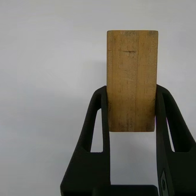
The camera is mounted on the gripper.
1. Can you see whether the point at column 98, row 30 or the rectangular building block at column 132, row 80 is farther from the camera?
the point at column 98, row 30
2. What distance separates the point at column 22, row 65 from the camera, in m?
0.198 m
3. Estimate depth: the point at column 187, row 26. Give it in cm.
19.1 cm
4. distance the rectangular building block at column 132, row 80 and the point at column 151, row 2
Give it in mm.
121 mm
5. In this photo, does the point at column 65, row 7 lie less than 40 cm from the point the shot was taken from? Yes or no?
yes
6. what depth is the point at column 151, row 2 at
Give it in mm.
195 mm
